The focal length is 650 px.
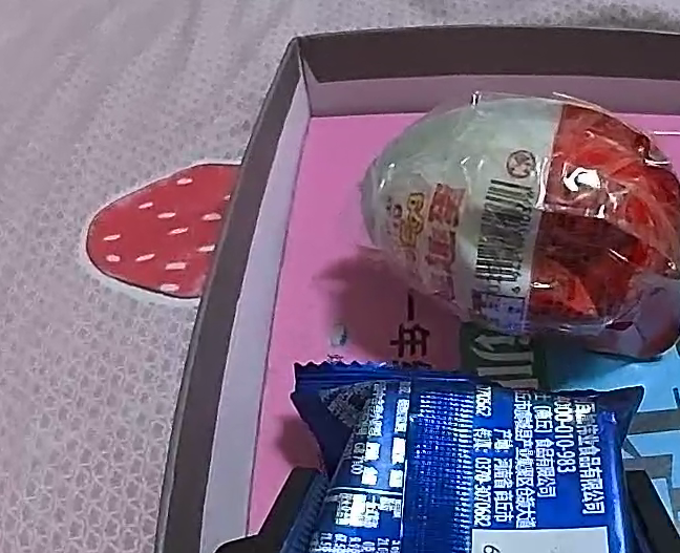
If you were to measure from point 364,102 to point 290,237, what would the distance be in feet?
0.20

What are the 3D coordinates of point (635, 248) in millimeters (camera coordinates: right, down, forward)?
(56, -6, 115)

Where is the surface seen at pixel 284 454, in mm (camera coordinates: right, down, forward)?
(-13, 38, 136)

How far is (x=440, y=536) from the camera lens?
95 mm

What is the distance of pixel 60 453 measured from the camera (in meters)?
0.14

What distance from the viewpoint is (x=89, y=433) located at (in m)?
0.15

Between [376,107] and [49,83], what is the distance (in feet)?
0.50

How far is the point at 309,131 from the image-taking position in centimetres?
20.5

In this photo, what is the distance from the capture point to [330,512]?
101mm

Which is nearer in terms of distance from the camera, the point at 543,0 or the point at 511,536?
the point at 511,536

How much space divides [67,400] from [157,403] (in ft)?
0.09

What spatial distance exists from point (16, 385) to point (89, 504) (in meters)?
0.04

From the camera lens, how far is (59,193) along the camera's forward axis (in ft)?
0.68

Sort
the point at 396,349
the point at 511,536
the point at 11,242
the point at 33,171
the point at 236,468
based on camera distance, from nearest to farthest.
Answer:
the point at 511,536 → the point at 236,468 → the point at 396,349 → the point at 11,242 → the point at 33,171

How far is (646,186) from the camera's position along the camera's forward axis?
0.12 meters

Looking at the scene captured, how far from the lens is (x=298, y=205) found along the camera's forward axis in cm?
18.4

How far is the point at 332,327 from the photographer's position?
0.16 meters

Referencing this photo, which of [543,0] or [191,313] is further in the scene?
[543,0]

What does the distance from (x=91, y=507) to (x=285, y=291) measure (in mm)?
72

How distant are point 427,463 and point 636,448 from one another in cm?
5.3

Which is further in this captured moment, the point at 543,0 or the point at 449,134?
the point at 543,0

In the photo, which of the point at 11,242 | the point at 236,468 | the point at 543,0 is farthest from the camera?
the point at 543,0

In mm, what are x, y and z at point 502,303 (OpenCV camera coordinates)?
(32, 5, 125)
